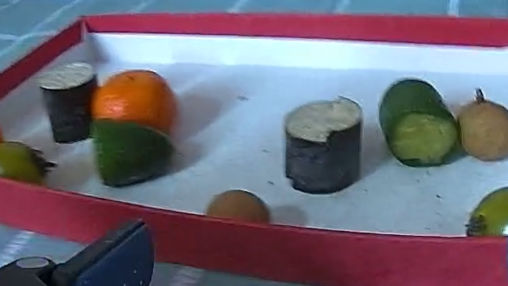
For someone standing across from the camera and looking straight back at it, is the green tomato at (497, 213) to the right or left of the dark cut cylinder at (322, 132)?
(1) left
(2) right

1

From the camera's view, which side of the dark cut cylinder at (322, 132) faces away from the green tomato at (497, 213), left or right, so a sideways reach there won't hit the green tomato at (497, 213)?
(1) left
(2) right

1

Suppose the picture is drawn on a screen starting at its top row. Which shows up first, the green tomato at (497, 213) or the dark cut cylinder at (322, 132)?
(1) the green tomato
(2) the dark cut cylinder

2

